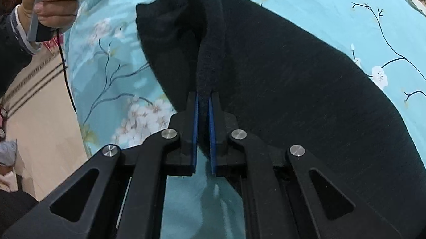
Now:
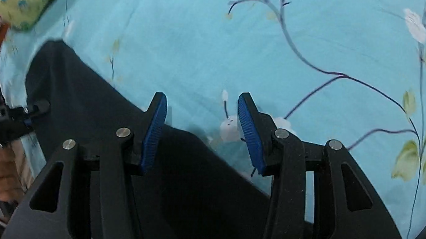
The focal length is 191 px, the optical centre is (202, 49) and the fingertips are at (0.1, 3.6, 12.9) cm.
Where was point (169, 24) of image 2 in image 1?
out of view
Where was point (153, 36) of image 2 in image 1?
[302, 2]
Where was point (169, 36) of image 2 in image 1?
[316, 6]
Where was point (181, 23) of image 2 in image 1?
[324, 2]
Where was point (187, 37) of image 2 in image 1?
[330, 11]
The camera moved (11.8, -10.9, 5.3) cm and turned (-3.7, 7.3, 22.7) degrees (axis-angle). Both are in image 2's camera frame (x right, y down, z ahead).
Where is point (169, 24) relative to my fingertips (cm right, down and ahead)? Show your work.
Match in image 1: out of view, so can't triangulate
Depth by eye ≈ 18.2 cm
Right of the camera = (x − centre x) × depth ÷ focal length = (169 − 202) × 18.2 ÷ 191 = -3.1 cm
Down from the camera = (y − centre y) × depth ÷ focal length = (24 − 49) × 18.2 ÷ 191 = -2.4 cm
Offset = (right, down, depth) − fingertips = (-3.1, -2.4, 18.2) − (0.1, 3.6, 12.9) = (-3.2, -6.0, 5.3) cm
Between the fingers? no
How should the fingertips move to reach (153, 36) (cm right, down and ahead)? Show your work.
Match in image 1: (302, 2)
Lens distortion: too large to triangulate
Depth by eye ≈ 18.4 cm
Right of the camera ≈ -4.9 cm
Down from the camera ≈ -1.3 cm
Offset = (right, down, depth) − fingertips = (-4.9, -1.3, 18.4) − (0.1, 3.6, 12.9) = (-5.0, -4.9, 5.5) cm
Between the fingers? no
